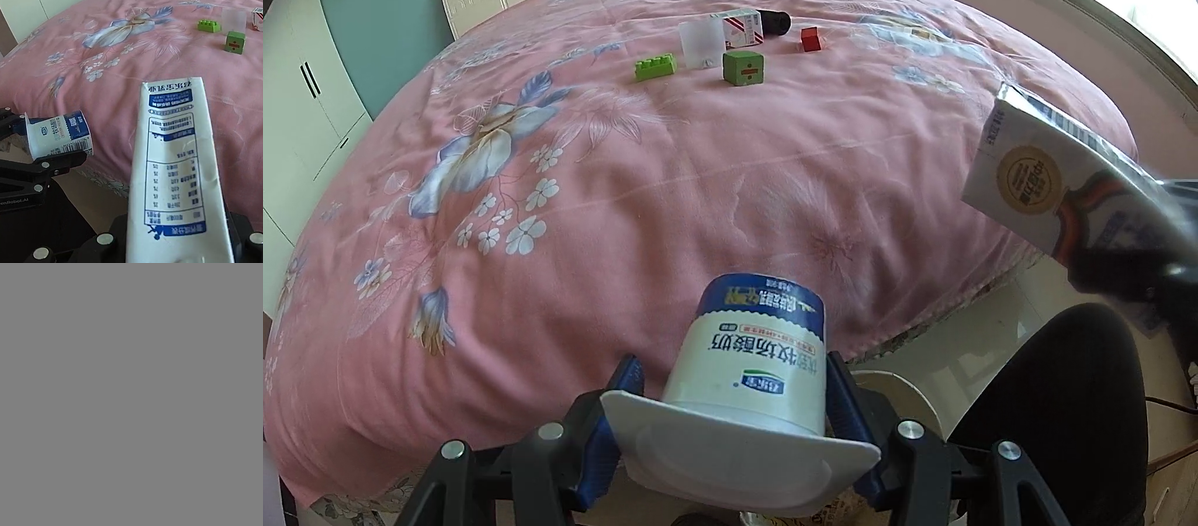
farther from viewpoint the spot at pixel (62, 86) vs the cup located at (60, 136):
the spot at pixel (62, 86)
farther from viewpoint the spot at pixel (249, 176) vs the spot at pixel (64, 32):
the spot at pixel (64, 32)
farther from viewpoint the spot at pixel (246, 29) vs the spot at pixel (246, 240):
the spot at pixel (246, 29)
farther from viewpoint the spot at pixel (60, 148) vs the spot at pixel (234, 259):
the spot at pixel (60, 148)
